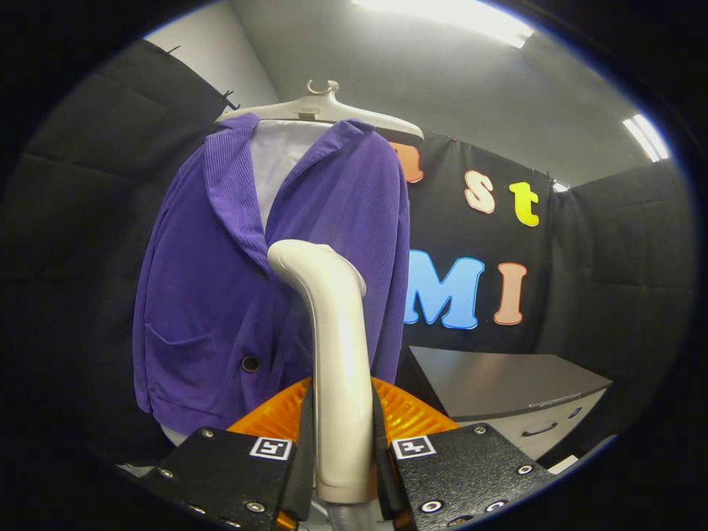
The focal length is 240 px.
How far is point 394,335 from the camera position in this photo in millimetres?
293

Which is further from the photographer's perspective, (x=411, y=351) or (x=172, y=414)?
(x=411, y=351)

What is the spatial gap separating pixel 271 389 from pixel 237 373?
0.144ft

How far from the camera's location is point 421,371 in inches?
15.25

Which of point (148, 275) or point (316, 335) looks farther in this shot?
point (148, 275)

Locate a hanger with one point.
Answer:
(318, 109)

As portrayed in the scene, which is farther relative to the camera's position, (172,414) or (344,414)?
(172,414)

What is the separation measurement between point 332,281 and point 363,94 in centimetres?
281.5

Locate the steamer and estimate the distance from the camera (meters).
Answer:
(334, 353), 0.114 meters

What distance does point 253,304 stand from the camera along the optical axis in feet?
0.806

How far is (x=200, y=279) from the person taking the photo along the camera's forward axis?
254 millimetres

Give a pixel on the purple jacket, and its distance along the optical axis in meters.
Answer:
(209,296), 0.254 meters

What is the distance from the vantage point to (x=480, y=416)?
0.232 m

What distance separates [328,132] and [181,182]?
227mm

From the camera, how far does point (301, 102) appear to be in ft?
1.060

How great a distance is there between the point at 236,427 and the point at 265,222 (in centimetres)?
26.0

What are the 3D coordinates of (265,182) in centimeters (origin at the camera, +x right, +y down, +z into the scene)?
(-11.5, -12.8, 28.9)

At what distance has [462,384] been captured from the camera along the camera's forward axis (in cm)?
33.5

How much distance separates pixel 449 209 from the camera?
885 millimetres

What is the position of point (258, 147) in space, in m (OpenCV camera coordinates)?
(-0.139, -0.204, 0.301)
